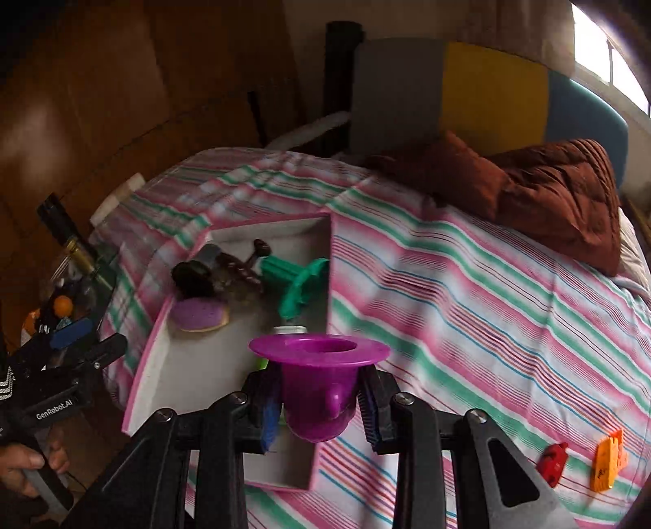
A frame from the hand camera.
Based on this photo, what's the distance between the pink tray near column 197, row 373 and the purple cup near column 319, row 382? Use inches. Roughly is fine. -> 8 inches
Which lies at a shorter distance from the camera: the pink tray near column 197, row 373 or the surface at column 343, row 290? -> the pink tray near column 197, row 373
Is it the case that the purple cup near column 319, row 382 is closer to the camera than the surface at column 413, row 329? Yes or no? -> yes
which is deeper the surface at column 385, row 393 or the surface at column 329, row 287 -> the surface at column 329, row 287
What is the range offset of the surface at column 293, row 96 behind the surface at column 343, row 324? Use inches. Roughly is fine. -> 35 inches
Looking at this photo, what's the depth of the surface at column 320, row 178? Use inches. Roughly is fine. -> 17 inches
